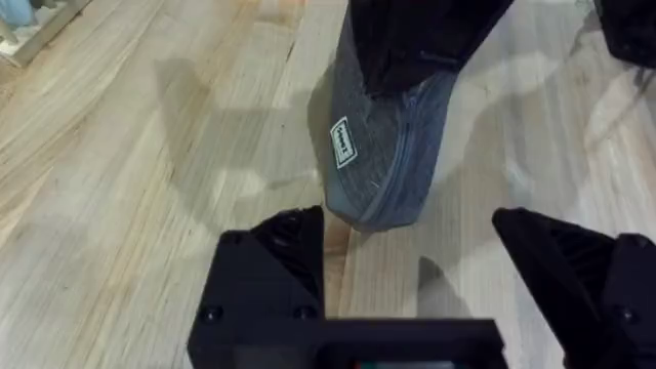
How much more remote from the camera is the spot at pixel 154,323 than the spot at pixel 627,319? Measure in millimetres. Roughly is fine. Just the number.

141

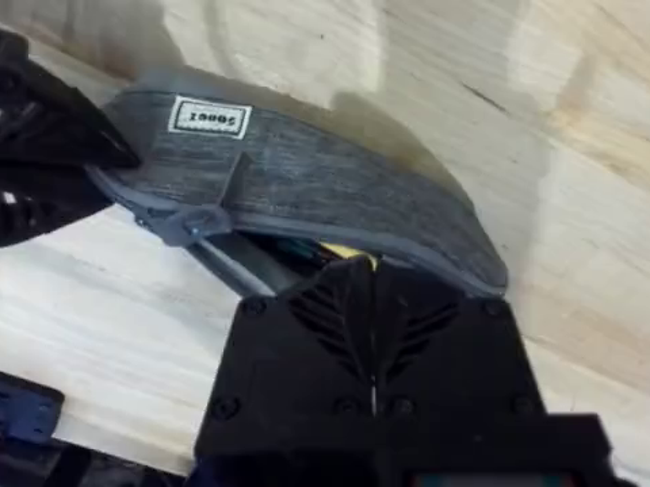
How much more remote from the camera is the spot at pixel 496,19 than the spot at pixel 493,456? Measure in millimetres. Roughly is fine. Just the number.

149

